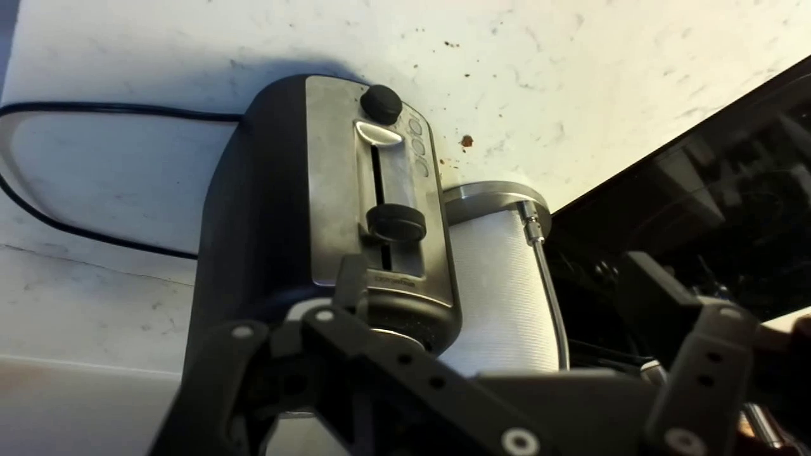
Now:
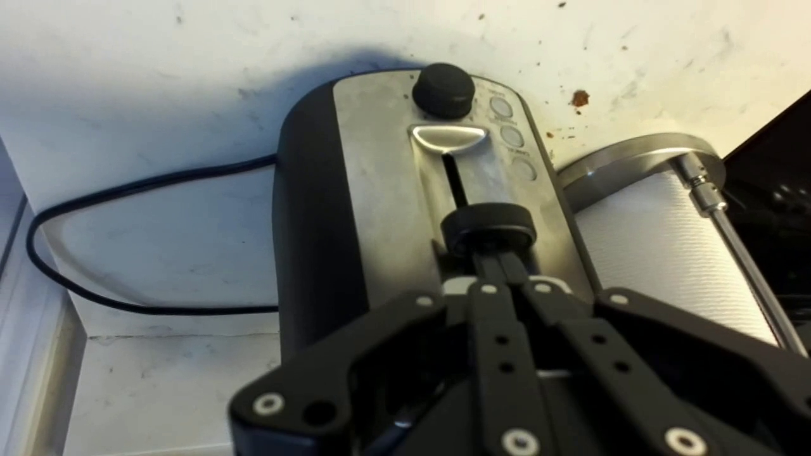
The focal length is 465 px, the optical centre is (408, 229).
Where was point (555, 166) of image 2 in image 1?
[442, 185]
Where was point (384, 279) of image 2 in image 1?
[322, 206]
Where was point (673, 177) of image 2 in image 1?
[517, 215]
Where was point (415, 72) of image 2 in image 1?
[365, 86]
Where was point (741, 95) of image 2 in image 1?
[567, 170]
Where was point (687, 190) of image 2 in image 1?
[523, 225]
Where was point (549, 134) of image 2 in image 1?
[441, 161]
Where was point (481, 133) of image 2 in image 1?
[399, 138]
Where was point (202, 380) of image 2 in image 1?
[86, 306]
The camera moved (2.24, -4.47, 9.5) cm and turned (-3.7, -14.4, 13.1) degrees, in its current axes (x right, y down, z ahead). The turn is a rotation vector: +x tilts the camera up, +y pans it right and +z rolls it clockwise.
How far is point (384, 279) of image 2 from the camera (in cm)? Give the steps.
Same point in image 1: (322, 206)
Lens distortion: small
Corrected for the turn = (322, 206) rotated by (3.7, 14.4, -13.1) degrees = (432, 183)
Parallax in y = 183 − 279 = -96 px
Pixels from centre = 183 − 229 = -46 px
Depth = (focal length × move down − pixels from centre × move ahead) / parallax = (465 × (-4.47) − (-46) × 9.5) / (-96) = (-2078.55 − (-437)) / (-96) = -1641.55 / (-96) = 17.1 cm
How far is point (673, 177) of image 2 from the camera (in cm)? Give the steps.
Same point in image 1: (517, 215)
Lens distortion: small
Corrected for the turn = (517, 215) rotated by (3.7, 14.4, -13.1) degrees = (640, 141)
Parallax in y = 141 − 177 = -36 px
Pixels from centre = 141 − 229 = -88 px
Depth = (focal length × move down − pixels from centre × move ahead) / parallax = (465 × (-4.47) − (-88) × 9.5) / (-36) = (-2078.55 − (-836)) / (-36) = -1242.55 / (-36) = 34.5 cm
